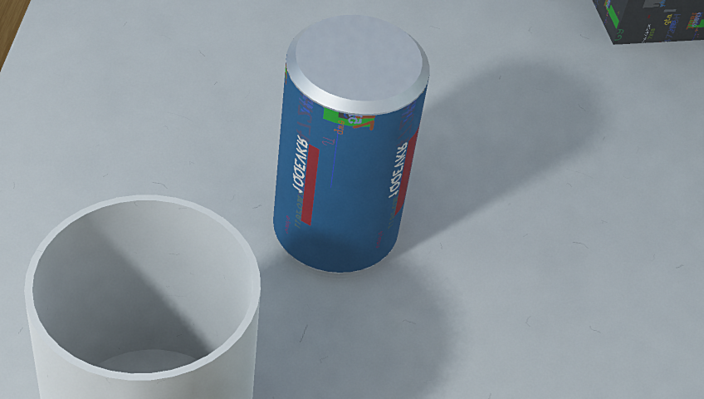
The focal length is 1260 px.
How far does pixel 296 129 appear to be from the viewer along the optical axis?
22.79 inches

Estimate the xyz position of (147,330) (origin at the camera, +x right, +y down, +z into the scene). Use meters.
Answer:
(-0.095, 0.061, 0.585)

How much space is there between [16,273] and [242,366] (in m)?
0.18

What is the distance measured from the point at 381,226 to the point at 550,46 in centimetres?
21.9

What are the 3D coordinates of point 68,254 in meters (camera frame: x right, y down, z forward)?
(-0.116, 0.023, 0.517)

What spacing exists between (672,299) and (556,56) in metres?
0.19

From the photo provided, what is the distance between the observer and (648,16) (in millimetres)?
771

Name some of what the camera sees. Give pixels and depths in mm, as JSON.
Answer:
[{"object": "can", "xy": [347, 140], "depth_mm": 567}]

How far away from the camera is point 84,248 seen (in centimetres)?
52.3

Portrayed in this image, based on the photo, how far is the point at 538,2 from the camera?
0.81 m

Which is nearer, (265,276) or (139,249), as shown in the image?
(139,249)

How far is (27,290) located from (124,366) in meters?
0.12

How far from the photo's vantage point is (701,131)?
29.18 inches

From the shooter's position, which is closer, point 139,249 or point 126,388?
point 126,388

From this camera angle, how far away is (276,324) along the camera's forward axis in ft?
2.03

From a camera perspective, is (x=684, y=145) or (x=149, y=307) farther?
(x=684, y=145)

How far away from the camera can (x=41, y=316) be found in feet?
1.67

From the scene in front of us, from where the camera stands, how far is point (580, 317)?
64.1 centimetres
